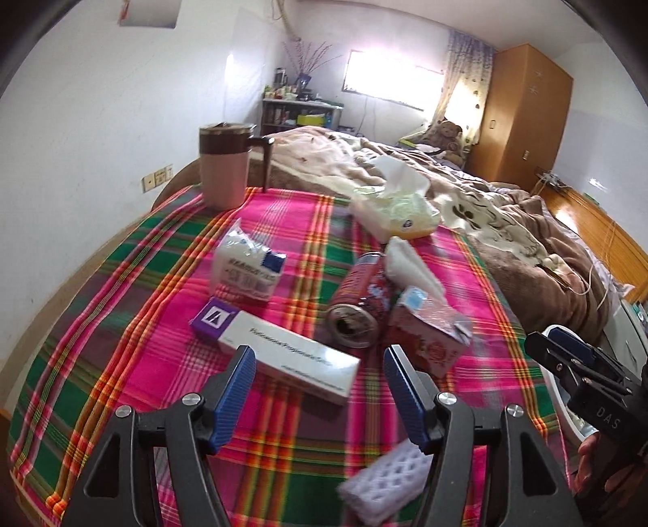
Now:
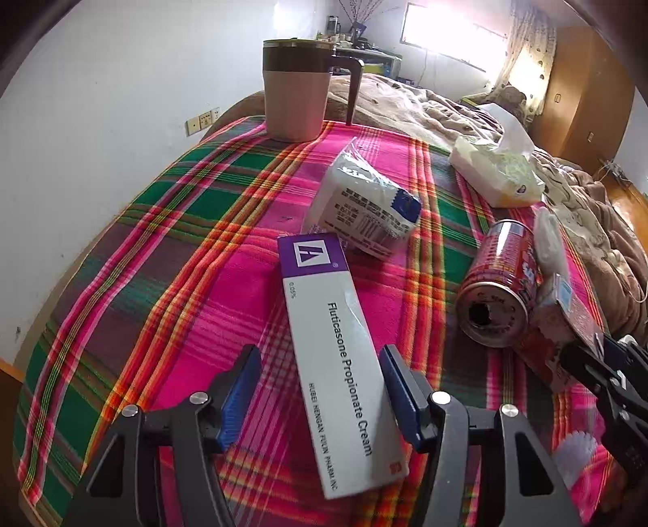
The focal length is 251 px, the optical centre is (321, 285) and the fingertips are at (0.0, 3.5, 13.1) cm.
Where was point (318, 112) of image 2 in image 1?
[241, 185]
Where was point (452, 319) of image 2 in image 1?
[323, 330]
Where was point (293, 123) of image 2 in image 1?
[222, 195]
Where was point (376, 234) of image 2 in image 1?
[255, 285]
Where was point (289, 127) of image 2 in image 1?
[220, 198]
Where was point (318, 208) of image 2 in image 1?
[217, 273]
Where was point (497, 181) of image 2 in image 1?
[383, 221]
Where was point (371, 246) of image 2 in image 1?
[253, 293]
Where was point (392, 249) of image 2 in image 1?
[267, 293]
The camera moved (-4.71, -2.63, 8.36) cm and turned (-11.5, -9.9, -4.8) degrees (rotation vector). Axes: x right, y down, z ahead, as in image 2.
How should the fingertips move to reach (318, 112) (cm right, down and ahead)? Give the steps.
Same point in image 1: (241, 185)
Lens distortion: too large to triangulate
Estimated depth ≈ 24.9 cm
Right of the camera ≈ -0.4 cm
Down from the camera ≈ -20.7 cm
Offset = (right, down, depth) - fingertips = (-0.4, -20.7, 24.9) - (0.0, 3.5, 13.1) = (-0.4, -24.2, 11.8) cm
Between the fingers? no
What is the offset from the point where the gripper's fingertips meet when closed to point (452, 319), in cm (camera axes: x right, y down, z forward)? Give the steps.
Same point in image 1: (323, 330)
Lens distortion: too large to triangulate
Estimated depth ≈ 14.4 cm
Right of the camera ≈ 8.4 cm
Down from the camera ≈ 2.2 cm
Offset = (right, down, depth) - fingertips = (8.4, 2.2, 14.4) - (0.0, 3.5, 13.1) = (8.4, -1.3, 1.3) cm
Between the fingers? no
